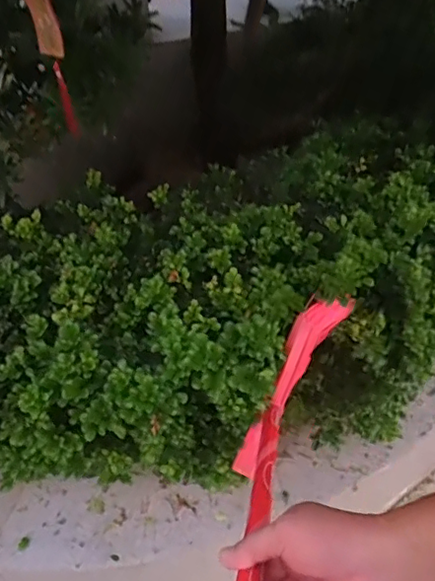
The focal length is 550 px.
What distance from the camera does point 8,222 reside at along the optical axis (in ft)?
3.412

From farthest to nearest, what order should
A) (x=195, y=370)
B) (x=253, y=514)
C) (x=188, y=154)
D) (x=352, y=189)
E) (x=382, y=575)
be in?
(x=188, y=154) → (x=352, y=189) → (x=195, y=370) → (x=253, y=514) → (x=382, y=575)

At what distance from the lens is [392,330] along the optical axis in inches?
35.54

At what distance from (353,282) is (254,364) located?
7.19 inches

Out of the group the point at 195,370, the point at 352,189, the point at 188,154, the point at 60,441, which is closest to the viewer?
the point at 195,370

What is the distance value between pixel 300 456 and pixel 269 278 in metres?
0.472

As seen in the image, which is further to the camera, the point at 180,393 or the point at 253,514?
the point at 180,393

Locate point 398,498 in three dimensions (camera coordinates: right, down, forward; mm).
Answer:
(440, 509, 1331)

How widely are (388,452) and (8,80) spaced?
3.293 ft

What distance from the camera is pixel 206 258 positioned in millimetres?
852

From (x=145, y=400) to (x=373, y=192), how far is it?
0.555 meters

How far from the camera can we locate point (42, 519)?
1.054 meters

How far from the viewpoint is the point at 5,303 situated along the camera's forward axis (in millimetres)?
895

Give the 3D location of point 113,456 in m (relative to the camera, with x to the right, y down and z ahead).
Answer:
(-0.173, 0.276, 0.899)

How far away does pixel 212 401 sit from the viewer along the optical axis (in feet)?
2.605

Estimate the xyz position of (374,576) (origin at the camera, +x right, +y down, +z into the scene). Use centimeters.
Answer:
(11.1, 20.3, 38.4)

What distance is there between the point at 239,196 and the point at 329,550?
2.553 feet

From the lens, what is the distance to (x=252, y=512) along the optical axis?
0.560 metres

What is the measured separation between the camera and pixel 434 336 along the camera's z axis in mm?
962

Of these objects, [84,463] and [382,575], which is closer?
[382,575]

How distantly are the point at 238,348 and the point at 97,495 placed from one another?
55.3 centimetres

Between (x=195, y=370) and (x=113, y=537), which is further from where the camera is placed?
(x=113, y=537)

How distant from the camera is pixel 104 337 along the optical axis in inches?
33.88
